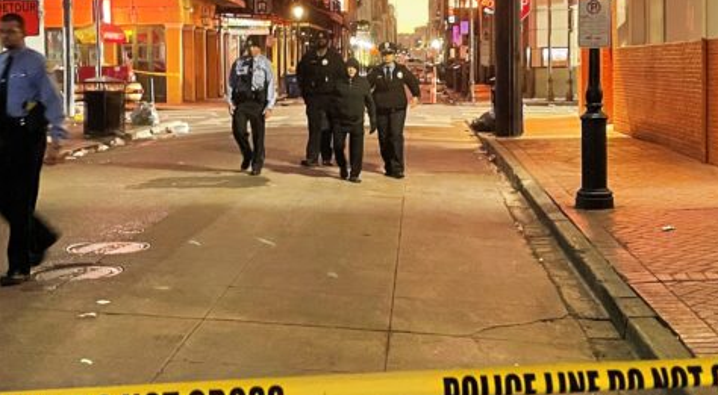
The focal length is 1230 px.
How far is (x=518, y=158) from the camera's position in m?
20.1

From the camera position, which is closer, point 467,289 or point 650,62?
point 467,289

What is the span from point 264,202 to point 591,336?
7.16m

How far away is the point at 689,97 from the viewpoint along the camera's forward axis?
18.8 metres

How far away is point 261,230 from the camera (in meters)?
12.3

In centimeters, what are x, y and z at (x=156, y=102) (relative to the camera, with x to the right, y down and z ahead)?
(-790, -371, 4805)

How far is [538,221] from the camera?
537 inches

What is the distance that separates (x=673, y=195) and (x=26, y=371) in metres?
9.37

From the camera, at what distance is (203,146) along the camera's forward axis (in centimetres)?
2404

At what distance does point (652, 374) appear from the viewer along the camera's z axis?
4.27m

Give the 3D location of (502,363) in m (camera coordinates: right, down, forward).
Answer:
(0.83, 0.97, 7.19)

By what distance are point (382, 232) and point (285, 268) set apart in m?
2.47

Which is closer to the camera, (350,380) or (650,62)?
(350,380)

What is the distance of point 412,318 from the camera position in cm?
837

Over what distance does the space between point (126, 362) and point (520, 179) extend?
34.8ft

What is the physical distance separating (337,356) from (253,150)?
11227mm

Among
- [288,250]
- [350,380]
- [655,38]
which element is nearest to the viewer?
[350,380]

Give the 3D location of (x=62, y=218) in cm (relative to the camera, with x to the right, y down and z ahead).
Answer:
(-321, 23, 1327)

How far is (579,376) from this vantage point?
166 inches

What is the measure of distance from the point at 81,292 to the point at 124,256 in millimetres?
1714

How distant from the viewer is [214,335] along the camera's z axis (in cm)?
761

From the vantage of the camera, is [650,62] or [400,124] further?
[650,62]

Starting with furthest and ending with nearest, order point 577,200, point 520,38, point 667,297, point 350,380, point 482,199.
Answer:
point 520,38 → point 482,199 → point 577,200 → point 667,297 → point 350,380
